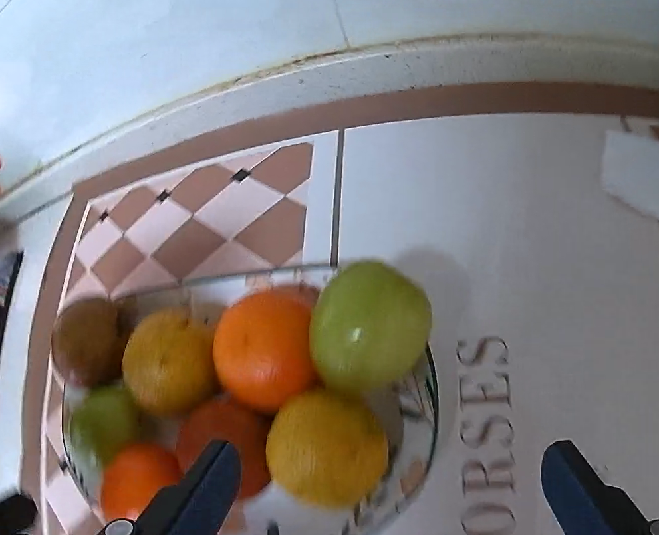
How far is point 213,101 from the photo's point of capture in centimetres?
32.8

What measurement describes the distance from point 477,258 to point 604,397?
11.2cm

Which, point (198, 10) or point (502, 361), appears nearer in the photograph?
point (502, 361)

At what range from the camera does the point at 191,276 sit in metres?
0.298

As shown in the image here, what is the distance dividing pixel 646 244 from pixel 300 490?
24.9 cm

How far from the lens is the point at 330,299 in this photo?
17.5 cm

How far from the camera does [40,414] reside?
0.302 meters

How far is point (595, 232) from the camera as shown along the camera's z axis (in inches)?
8.64

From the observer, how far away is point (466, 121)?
28.4 cm

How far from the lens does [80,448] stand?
203 millimetres

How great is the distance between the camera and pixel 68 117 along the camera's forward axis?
336 millimetres

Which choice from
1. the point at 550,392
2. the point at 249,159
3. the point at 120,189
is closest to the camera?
the point at 550,392

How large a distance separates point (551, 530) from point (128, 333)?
0.934 feet

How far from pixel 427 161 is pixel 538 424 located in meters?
0.188

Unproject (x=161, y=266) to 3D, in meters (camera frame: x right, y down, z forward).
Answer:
(-0.136, -0.005, 0.313)

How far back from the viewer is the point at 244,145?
1.118 ft

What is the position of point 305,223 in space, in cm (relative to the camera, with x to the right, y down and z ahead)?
(-1.7, -3.1, 28.4)

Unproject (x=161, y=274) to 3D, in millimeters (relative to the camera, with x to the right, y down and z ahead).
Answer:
(-135, 2, 309)

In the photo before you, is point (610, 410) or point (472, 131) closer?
point (610, 410)

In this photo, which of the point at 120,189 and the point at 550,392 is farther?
the point at 120,189

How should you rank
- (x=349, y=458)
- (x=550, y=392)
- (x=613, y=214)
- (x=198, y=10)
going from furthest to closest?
(x=198, y=10), (x=613, y=214), (x=550, y=392), (x=349, y=458)

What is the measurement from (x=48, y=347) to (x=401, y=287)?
1.163 feet

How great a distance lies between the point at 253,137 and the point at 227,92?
47 millimetres
